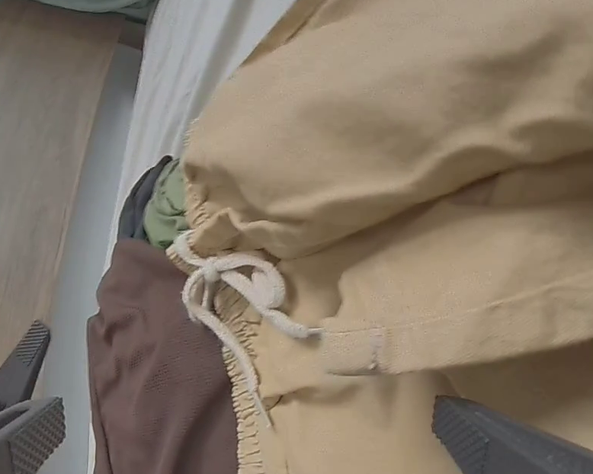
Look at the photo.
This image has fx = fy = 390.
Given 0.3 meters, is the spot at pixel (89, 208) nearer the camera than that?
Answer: no
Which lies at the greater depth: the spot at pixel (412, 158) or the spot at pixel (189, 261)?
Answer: the spot at pixel (189, 261)
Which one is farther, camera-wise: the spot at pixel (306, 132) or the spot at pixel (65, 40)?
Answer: the spot at pixel (65, 40)
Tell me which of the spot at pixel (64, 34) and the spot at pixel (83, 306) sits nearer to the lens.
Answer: the spot at pixel (83, 306)
